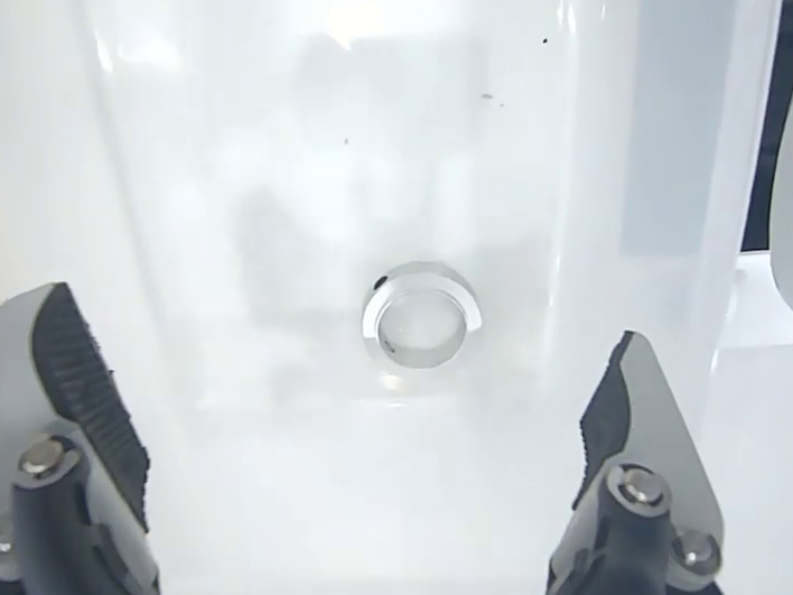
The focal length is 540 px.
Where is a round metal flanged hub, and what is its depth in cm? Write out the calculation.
Location: (418, 316)
Edges: (363, 315), (481, 315)
Apparent span = 481 - 363 = 118 px
Real span ≈ 4.7 cm
Distance = focal length × real span / apparent span = 540 × 4.7 / 118 = 21.5 cm
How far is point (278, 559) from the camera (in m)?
0.300
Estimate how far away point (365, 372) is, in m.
0.243
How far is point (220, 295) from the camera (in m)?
0.235
